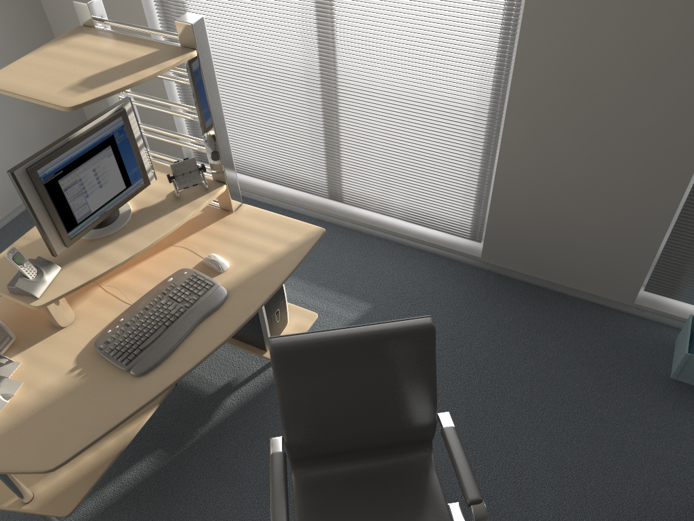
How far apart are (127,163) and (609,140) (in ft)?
6.44

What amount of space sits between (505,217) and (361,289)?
2.77 feet

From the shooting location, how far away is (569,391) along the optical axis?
9.06ft

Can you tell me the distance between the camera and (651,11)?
2156 millimetres

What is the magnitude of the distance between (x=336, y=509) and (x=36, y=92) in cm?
163

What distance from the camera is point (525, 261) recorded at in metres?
3.19

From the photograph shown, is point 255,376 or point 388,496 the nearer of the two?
point 388,496

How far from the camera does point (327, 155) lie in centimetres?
342

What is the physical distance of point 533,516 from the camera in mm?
2371

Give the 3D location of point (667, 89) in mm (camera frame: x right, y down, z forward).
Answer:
(1228, -654, 2306)

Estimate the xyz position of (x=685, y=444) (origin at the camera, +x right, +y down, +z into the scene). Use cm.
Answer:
(144, 78, 256)

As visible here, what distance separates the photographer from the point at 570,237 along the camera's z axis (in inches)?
117

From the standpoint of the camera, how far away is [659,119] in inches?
94.1

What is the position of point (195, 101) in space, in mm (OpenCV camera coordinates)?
(-570, -598, 2262)

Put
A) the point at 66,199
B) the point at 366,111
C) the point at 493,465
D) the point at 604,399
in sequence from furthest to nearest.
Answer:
the point at 366,111 > the point at 604,399 > the point at 493,465 > the point at 66,199

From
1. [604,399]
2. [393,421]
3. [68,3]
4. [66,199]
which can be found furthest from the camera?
[68,3]

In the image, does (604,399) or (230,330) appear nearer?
(230,330)

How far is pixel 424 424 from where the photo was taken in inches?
74.4

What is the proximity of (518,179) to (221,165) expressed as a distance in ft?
4.59

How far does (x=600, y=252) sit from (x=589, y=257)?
2.5 inches

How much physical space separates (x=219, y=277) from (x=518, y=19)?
1.60 m

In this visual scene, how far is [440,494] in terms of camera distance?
6.31 feet
